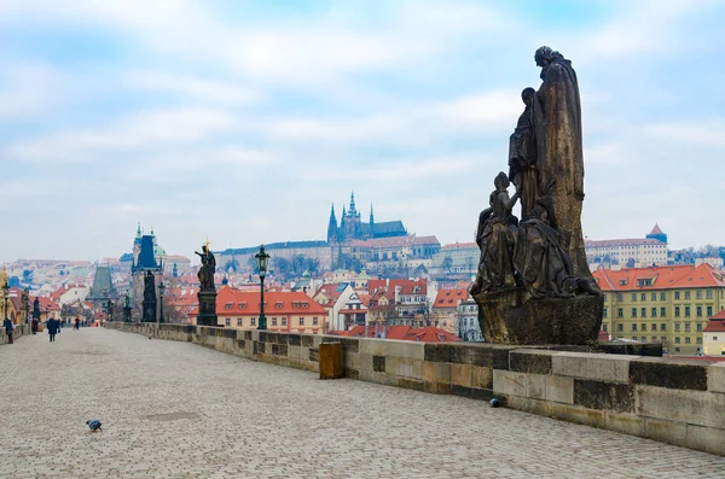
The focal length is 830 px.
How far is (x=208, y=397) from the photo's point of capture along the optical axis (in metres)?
11.1

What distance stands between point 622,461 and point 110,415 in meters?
5.79

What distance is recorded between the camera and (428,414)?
876cm

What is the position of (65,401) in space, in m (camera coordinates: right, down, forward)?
(-3.95, 2.15, 10.98)

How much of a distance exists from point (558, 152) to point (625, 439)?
4.80 meters

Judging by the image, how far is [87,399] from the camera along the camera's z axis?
11.1 m

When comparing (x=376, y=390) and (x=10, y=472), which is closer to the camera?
(x=10, y=472)

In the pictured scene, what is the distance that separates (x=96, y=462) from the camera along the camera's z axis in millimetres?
6469

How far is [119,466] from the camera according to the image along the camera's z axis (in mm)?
6285

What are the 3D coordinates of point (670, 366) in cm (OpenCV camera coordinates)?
(251, 103, 673)

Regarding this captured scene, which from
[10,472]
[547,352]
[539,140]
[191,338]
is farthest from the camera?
[191,338]

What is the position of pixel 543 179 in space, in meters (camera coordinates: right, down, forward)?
(2.38, -0.80, 10.88)

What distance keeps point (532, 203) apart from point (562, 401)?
3566 mm

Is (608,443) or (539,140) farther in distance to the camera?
(539,140)

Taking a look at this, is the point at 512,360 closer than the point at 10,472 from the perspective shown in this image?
No

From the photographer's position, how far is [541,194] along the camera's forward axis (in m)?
10.9

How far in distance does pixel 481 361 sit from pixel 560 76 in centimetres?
398

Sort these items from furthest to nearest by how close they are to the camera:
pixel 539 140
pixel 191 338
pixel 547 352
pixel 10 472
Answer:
pixel 191 338 → pixel 539 140 → pixel 547 352 → pixel 10 472

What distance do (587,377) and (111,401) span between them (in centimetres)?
631

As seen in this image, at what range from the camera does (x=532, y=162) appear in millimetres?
10984

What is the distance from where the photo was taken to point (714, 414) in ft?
20.6

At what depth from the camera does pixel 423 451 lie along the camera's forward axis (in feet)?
21.7

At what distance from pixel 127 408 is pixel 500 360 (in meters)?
4.52
